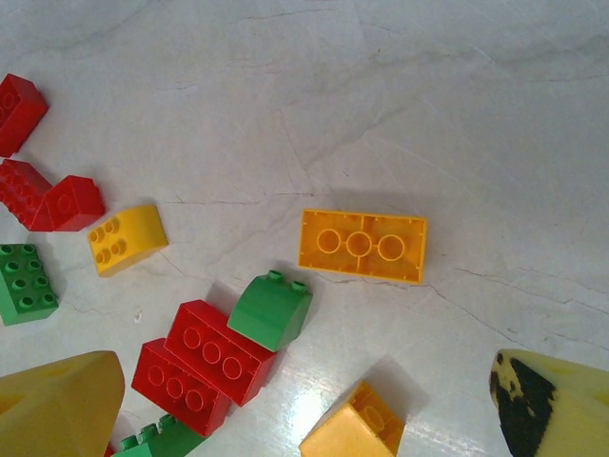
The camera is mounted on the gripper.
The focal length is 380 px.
I'm wondering how far the long orange brick at column 362, row 246 is from the counter at column 495, row 105. [cm] Answer in JSON. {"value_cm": 9.6}
how far the spot at pixel column 301, row 353 from the spot at pixel column 142, row 390
[cm] Answer in JSON. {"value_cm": 10.8}
The counter at column 495, row 105 — depth in cm? Answer in JSON. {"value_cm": 18.4}
quick check: the long orange brick at column 362, row 246 or the spot at pixel column 142, row 390 closer to cam? Answer in JSON. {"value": "long orange brick at column 362, row 246"}
Say the depth of the spot at pixel column 501, row 212. [cm] Answer in JSON. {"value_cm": 18.2}
The spot at pixel column 480, row 223 or the spot at pixel column 301, row 353, which one's closer? Answer in JSON. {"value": "spot at pixel column 480, row 223"}
